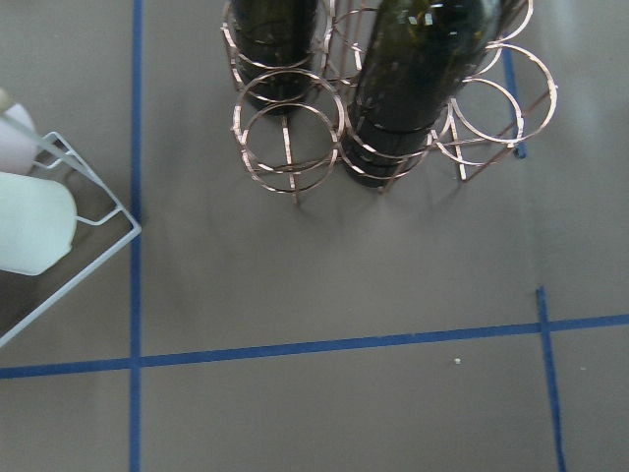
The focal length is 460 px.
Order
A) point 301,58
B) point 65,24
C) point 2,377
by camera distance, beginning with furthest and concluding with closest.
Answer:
point 65,24 > point 2,377 > point 301,58

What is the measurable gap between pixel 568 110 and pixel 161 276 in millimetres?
461

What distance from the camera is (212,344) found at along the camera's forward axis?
43.9 cm

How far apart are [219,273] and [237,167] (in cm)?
11.0

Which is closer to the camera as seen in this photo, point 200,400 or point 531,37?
point 200,400

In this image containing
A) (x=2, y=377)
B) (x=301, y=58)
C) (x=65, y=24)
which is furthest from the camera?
(x=65, y=24)

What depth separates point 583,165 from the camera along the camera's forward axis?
0.484m

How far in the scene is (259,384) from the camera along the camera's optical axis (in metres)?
0.435

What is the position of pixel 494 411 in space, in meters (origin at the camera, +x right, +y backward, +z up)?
(0.173, -0.440, -0.167)

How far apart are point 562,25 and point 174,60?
1.411 feet

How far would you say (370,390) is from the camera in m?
0.438

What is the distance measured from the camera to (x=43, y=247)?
34.4 centimetres

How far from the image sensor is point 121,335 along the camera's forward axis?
0.436m

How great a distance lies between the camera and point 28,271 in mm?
356

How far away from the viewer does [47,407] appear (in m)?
0.423

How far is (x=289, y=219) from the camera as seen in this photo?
46.1cm

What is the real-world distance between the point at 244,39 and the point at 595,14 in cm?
41.2

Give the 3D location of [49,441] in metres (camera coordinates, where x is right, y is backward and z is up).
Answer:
(-0.244, -0.418, -0.186)

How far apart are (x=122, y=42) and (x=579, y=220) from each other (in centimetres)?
51.5

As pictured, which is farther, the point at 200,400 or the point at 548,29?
the point at 548,29

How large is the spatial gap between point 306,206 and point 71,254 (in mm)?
234

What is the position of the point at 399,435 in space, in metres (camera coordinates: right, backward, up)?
(0.080, -0.433, -0.186)
